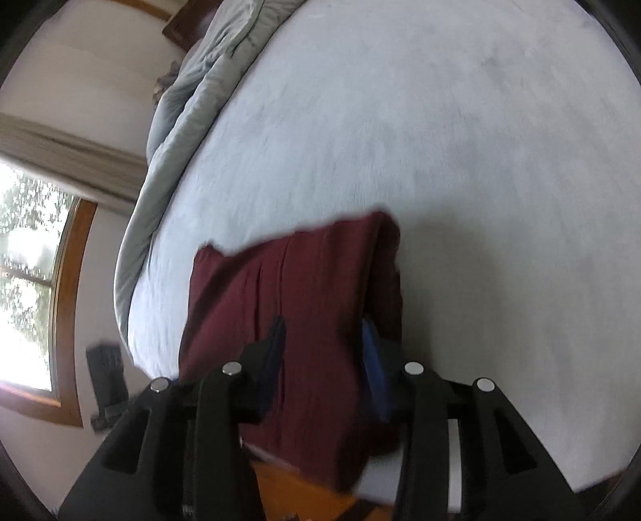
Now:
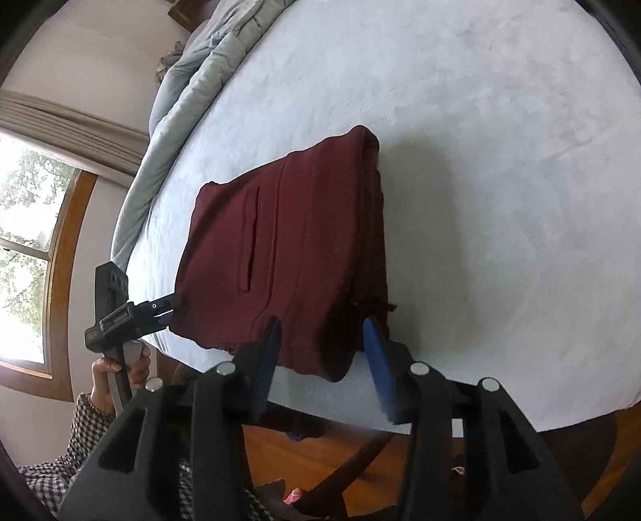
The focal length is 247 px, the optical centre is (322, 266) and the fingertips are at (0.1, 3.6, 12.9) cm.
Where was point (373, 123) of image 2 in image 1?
[389, 191]
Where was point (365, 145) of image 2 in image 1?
[383, 234]
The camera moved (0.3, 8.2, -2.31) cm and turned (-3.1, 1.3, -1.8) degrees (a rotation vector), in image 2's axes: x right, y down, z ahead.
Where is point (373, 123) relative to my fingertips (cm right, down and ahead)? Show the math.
In image 1: (389, 191)
Lens distortion: too large to triangulate
Estimated depth ≈ 25.2 cm
Right of the camera ≈ 6.0 cm
Down from the camera ≈ -16.9 cm
Offset = (right, down, depth) - fingertips = (6.0, -16.9, 25.2) - (0.1, 3.6, 12.9) = (5.9, -20.5, 12.3) cm
Is that point where the fingertips would close? no
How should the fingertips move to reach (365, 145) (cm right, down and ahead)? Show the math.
In image 1: (383, 234)
Lens distortion: too large to triangulate
Estimated depth ≈ 19.0 cm
Right of the camera ≈ 3.7 cm
Down from the camera ≈ -10.2 cm
Offset = (right, down, depth) - fingertips = (3.7, -10.2, 19.0) - (0.1, 3.6, 12.9) = (3.6, -13.8, 6.1) cm
Is that point where the fingertips would close? no
